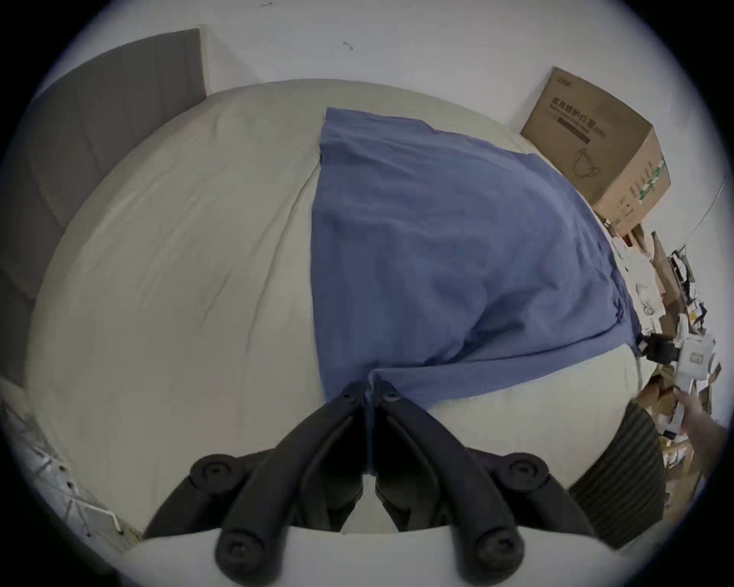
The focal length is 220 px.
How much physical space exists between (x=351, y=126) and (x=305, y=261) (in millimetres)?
258

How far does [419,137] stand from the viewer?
0.264 meters

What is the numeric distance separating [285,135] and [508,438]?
410 mm

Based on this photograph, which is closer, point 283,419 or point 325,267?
point 283,419

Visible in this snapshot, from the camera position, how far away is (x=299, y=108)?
0.308 metres

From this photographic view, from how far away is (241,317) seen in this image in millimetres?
118

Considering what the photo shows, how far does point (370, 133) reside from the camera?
0.253 metres

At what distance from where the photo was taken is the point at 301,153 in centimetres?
21.2

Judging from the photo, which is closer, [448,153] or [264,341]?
[264,341]

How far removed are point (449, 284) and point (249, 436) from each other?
0.514 ft

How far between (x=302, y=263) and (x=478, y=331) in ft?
0.424

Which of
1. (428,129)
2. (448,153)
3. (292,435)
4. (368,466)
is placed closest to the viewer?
(292,435)

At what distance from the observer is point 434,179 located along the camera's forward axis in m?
0.207

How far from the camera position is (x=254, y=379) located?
10.4 cm

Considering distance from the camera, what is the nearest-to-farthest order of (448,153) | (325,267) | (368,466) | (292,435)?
(292,435) → (368,466) → (325,267) → (448,153)

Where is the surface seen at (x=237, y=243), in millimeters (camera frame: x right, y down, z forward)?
(-97, -39, 142)

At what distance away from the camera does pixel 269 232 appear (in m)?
0.151

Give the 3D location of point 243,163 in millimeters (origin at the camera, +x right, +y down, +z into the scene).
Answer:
(-140, -149, 192)

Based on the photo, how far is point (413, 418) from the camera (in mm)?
72

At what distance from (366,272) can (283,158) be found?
0.586ft

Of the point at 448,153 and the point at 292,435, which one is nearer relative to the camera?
the point at 292,435

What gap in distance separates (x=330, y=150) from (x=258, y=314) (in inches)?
8.03

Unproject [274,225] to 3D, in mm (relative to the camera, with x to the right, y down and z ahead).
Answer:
(-72, -54, 154)
